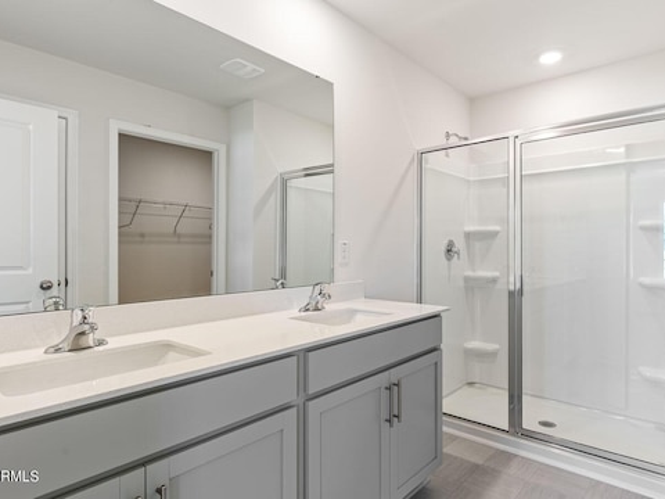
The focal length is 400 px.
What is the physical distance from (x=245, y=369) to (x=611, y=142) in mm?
2630

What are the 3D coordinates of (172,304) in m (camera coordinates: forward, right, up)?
(1.58, -0.59, -0.21)

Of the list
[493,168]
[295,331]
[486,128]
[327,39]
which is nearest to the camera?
[295,331]

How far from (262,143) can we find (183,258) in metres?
0.65

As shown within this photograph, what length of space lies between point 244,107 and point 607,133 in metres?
2.23

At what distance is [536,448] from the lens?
7.02 feet

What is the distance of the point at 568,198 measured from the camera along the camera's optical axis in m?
2.60

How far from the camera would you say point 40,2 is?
133 cm

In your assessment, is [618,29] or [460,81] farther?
[460,81]

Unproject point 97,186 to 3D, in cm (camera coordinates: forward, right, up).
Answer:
(142, -77, 21)

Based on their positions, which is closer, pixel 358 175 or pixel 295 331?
pixel 295 331

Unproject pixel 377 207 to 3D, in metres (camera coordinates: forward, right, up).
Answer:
(2.47, 0.29, 0.26)

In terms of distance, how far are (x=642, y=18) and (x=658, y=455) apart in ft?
7.86

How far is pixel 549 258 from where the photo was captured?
8.55ft

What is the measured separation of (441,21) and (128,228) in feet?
6.54

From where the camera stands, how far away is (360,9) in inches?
86.2

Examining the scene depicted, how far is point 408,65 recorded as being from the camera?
2.72m

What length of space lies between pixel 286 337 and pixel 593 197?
7.68ft

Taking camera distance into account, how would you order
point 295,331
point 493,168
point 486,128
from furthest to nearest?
point 486,128, point 493,168, point 295,331

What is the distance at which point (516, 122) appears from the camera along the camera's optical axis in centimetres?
314

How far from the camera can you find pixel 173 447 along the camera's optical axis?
38.3 inches

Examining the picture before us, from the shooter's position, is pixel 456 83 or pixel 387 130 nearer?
pixel 387 130

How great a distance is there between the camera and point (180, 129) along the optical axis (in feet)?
5.42
